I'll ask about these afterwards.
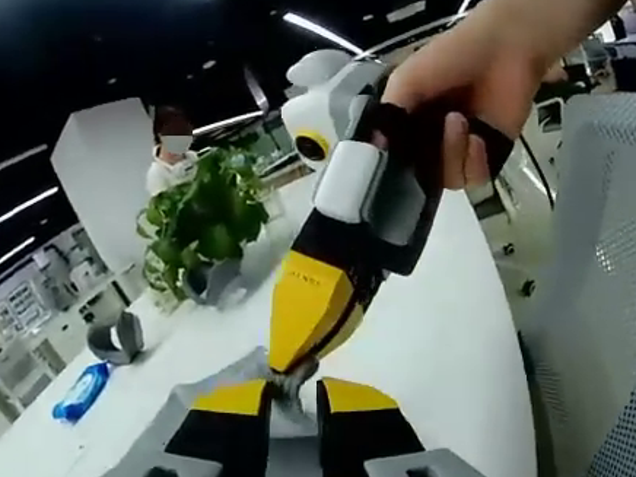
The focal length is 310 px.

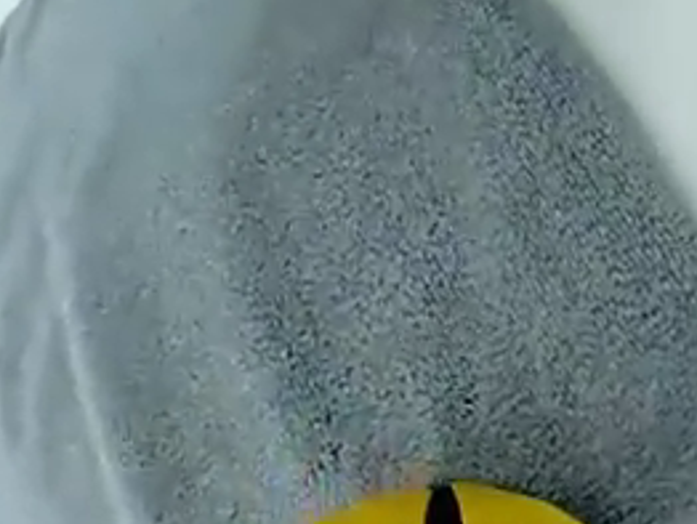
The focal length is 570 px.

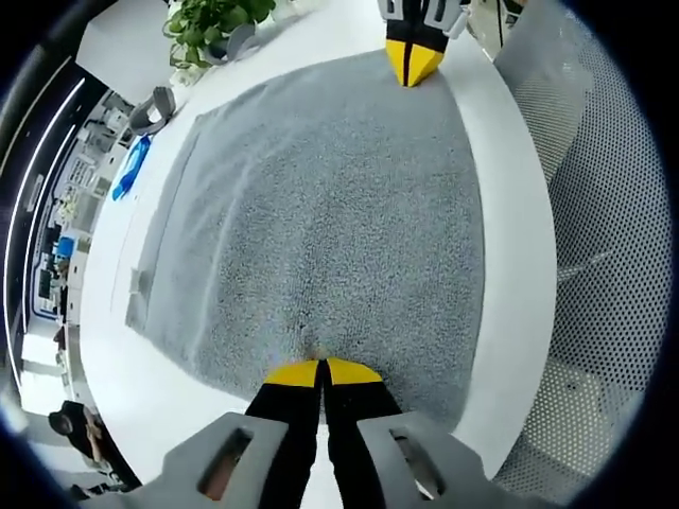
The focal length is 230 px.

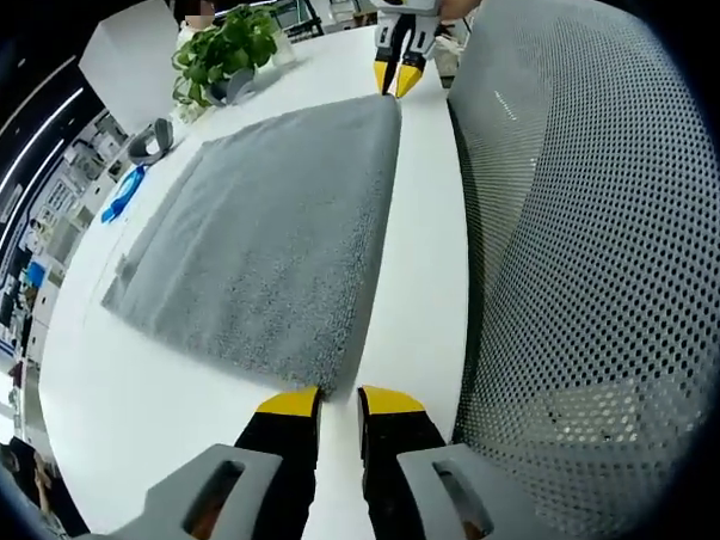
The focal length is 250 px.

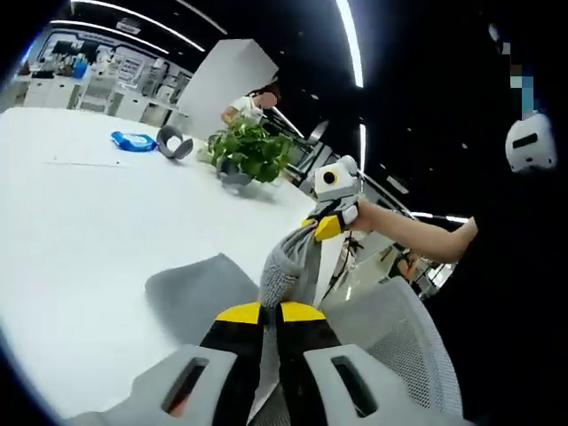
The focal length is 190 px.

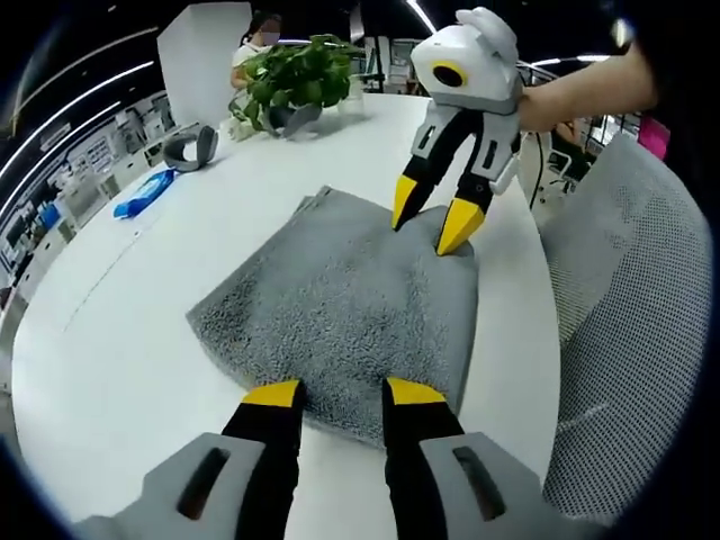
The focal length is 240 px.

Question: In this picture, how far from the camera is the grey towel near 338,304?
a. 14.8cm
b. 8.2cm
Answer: a. 14.8cm

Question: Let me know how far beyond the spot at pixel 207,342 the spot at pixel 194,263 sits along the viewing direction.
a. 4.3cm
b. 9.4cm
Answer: b. 9.4cm

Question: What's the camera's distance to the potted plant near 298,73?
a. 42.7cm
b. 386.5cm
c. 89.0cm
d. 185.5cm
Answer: a. 42.7cm

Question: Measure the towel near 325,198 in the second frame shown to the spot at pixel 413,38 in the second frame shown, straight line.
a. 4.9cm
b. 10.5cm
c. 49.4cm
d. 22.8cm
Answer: a. 4.9cm

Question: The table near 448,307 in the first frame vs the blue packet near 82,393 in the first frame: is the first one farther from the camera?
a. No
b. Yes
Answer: a. No

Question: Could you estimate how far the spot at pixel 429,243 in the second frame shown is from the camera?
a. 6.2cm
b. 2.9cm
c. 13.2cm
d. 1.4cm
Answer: c. 13.2cm

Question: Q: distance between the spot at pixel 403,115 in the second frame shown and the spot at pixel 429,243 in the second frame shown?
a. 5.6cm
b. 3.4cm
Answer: b. 3.4cm

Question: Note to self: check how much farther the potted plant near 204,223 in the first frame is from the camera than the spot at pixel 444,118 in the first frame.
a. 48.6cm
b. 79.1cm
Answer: a. 48.6cm

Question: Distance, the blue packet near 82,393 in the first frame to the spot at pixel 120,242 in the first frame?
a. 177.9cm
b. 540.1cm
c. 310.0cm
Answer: c. 310.0cm

